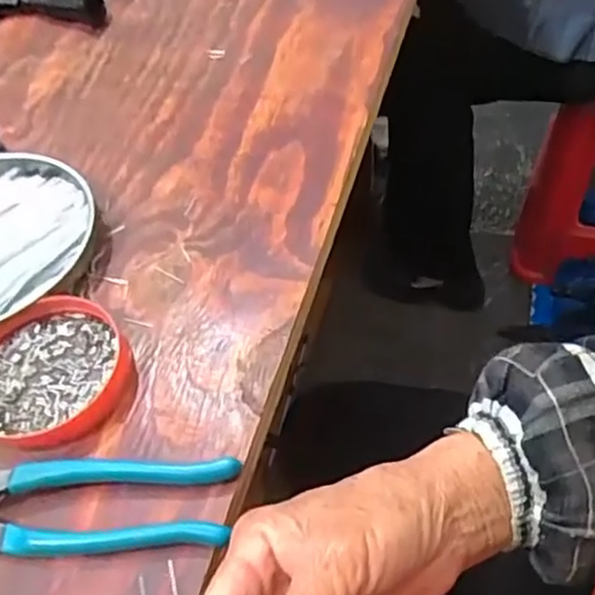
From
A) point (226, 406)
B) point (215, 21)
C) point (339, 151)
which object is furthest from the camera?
point (215, 21)

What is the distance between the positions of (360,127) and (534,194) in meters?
0.995

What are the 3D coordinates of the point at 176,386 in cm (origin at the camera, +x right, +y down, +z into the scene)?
(-5.9, 4.7, 36.7)

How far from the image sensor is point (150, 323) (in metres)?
0.395

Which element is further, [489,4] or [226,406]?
[489,4]

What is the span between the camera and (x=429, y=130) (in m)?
0.953

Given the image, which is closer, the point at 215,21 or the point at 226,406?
the point at 226,406

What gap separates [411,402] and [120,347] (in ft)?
0.960

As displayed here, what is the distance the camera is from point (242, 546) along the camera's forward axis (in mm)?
270

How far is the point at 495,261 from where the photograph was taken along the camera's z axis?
4.386ft

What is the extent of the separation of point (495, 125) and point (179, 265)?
124.3 centimetres

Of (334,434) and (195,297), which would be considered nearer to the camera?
(195,297)

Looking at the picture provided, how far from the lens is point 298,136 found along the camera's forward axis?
0.460 m

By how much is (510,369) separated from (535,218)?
115.8 cm

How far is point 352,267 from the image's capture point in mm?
1309

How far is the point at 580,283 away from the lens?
1.213 metres

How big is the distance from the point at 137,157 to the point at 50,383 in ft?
0.564

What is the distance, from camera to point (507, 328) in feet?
3.932

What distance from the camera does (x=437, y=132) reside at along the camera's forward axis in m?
0.959

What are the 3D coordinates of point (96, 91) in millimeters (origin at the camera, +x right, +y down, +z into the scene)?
(-136, -145, 522)

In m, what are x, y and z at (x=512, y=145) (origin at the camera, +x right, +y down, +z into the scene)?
(0.510, -0.356, 1.524)

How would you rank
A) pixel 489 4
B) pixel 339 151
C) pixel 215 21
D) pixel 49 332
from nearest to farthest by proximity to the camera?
1. pixel 49 332
2. pixel 339 151
3. pixel 215 21
4. pixel 489 4

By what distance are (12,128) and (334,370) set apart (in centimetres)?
83.4
